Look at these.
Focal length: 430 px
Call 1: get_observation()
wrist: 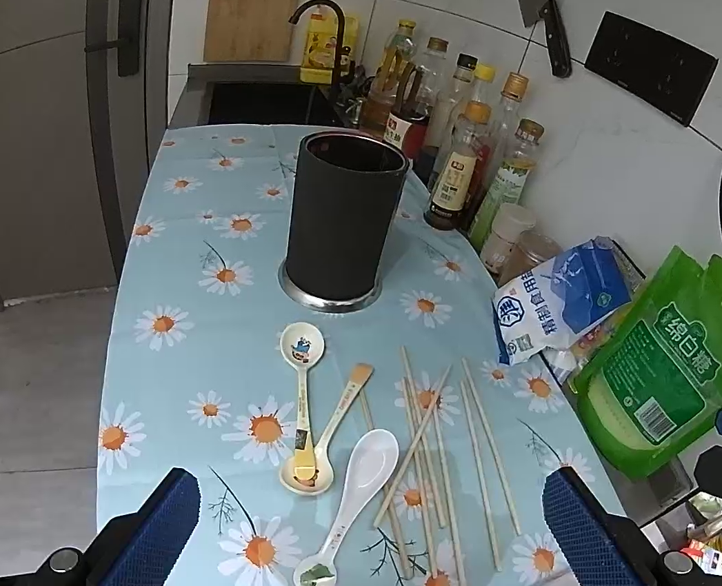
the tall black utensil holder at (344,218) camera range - 39.3 cm.
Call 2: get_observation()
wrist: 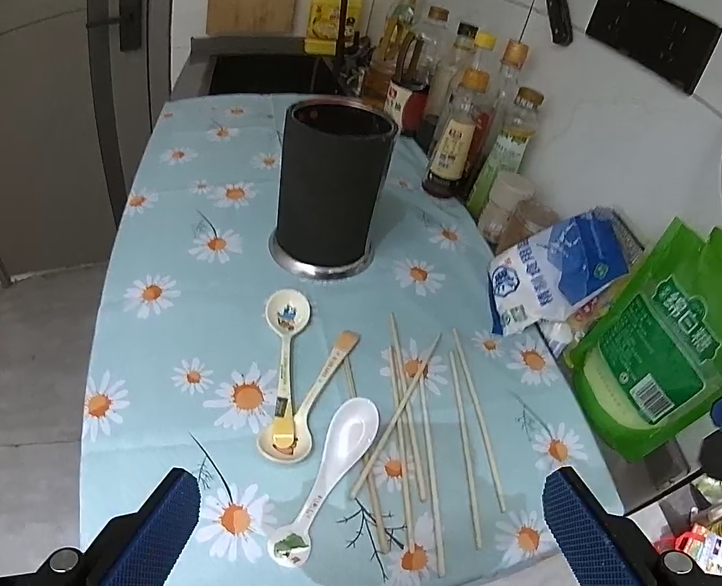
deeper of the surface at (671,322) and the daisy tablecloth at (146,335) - The daisy tablecloth at (146,335).
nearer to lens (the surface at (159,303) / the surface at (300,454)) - The surface at (300,454).
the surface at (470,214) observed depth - 59.6 cm.
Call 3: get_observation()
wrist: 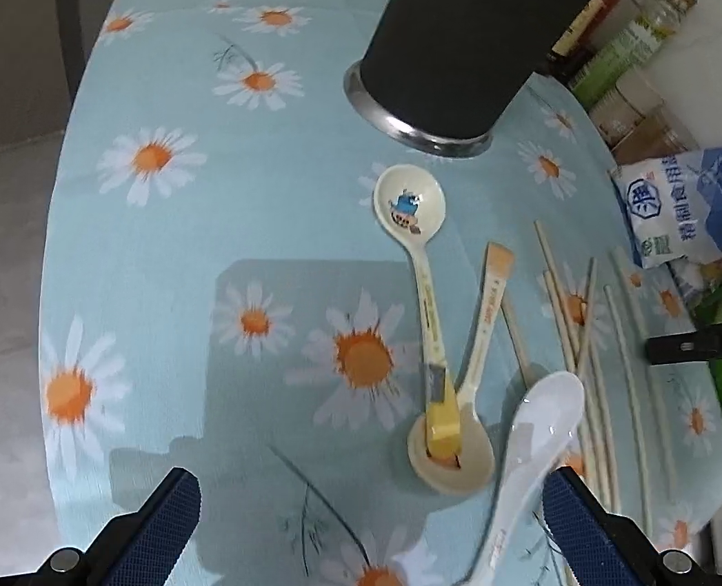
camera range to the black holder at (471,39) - 20.6 cm.
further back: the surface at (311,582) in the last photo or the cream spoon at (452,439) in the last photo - The cream spoon at (452,439) in the last photo.
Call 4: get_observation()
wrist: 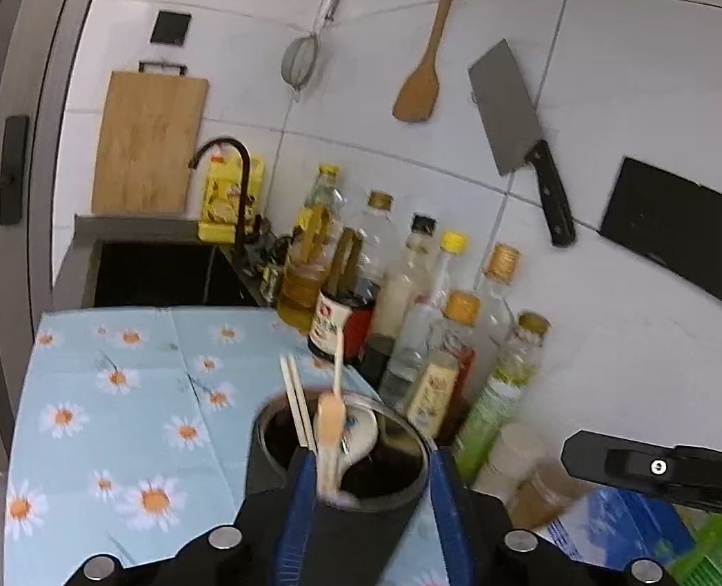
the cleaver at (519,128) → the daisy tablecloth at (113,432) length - 56.9 cm.
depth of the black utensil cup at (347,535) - 18.7 cm.
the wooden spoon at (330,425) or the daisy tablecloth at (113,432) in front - The wooden spoon.
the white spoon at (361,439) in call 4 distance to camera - 27.3 cm.
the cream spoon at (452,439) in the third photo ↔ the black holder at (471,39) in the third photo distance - 21.4 cm.
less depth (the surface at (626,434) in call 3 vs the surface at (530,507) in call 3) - The surface at (530,507) in call 3.
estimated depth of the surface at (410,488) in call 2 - 30.7 cm.
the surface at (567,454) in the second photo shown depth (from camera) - 34.9 cm.
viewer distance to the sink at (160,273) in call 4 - 100.6 cm.
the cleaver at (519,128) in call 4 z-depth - 46.0 cm.
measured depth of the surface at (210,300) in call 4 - 108.3 cm.
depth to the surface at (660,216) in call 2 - 35.1 cm.
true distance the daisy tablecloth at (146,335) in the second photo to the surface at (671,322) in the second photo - 48.4 cm.
